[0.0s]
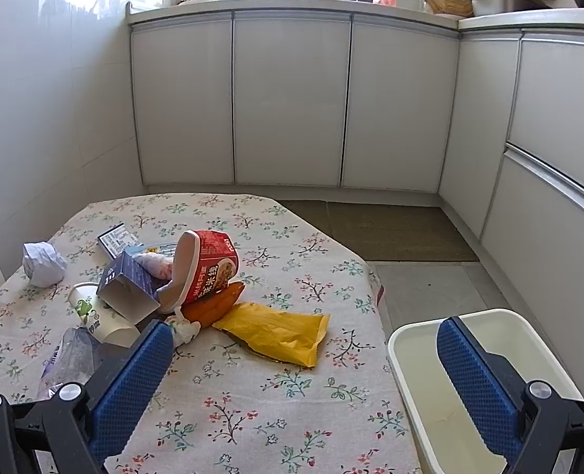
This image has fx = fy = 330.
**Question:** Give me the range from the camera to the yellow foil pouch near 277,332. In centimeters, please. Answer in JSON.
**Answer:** {"result_cm": 34.3}

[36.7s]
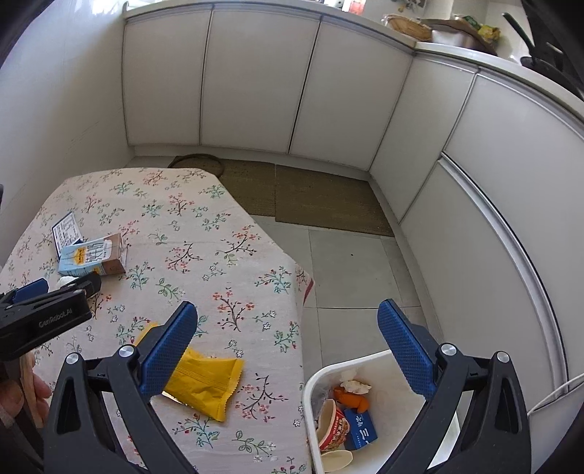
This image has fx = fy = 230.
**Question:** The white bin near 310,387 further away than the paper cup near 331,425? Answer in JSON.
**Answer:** {"result": false}

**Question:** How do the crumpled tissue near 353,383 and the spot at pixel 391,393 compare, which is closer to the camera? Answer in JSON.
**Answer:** {"result": "spot at pixel 391,393"}

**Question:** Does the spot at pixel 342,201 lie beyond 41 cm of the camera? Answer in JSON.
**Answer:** {"result": true}

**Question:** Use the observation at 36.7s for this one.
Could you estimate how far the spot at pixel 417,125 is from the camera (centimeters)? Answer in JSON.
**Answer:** {"result_cm": 63.2}

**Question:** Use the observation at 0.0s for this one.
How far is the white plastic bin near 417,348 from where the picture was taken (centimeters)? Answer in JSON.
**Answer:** {"result_cm": 38.3}

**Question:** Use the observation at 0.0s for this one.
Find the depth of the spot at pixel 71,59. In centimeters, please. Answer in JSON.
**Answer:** {"result_cm": 66.1}

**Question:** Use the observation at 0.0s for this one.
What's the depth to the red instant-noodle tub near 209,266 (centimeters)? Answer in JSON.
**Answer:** {"result_cm": 34.8}

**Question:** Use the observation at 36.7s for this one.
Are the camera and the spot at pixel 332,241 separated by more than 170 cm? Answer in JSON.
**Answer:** {"result": false}

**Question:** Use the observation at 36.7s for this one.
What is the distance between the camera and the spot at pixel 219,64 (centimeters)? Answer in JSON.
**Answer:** {"result_cm": 62.9}

